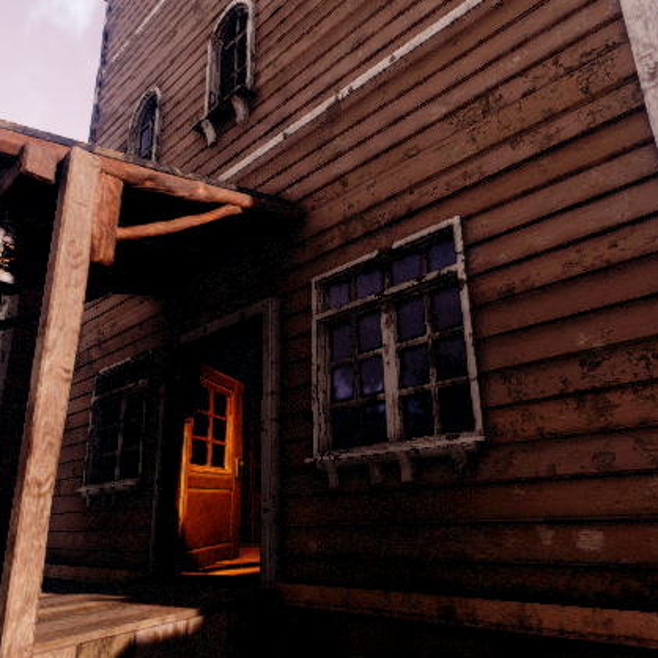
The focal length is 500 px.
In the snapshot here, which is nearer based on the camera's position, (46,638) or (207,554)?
(46,638)

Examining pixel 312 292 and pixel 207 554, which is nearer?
pixel 312 292

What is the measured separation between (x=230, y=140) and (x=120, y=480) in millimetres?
3977

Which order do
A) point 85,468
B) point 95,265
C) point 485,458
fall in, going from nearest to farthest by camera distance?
point 485,458 → point 95,265 → point 85,468

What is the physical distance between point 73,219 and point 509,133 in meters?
2.70

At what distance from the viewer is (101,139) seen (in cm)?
882

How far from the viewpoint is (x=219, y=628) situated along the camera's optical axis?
3.17 m

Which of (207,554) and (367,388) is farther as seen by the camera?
(367,388)

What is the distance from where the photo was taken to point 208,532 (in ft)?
18.4

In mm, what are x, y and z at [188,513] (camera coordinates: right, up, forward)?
(-1417, -1910, 5251)

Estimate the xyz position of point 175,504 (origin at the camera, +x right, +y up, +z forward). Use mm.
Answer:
(-1482, -1740, 5053)

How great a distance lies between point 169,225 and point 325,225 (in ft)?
4.29

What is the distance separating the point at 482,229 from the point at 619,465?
64.6 inches

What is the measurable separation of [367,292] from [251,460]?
5.97 metres

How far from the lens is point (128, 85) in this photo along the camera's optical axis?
8.50 metres

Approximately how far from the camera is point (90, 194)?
125 inches

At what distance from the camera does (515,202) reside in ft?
10.2

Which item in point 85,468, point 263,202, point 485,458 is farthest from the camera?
point 85,468

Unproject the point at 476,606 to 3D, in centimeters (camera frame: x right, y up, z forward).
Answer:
(80, -150, 258)

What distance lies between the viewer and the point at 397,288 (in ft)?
11.6

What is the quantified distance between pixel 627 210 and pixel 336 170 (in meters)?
2.46

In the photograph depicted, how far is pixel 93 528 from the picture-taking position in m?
6.02

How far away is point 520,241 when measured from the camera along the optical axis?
300 centimetres
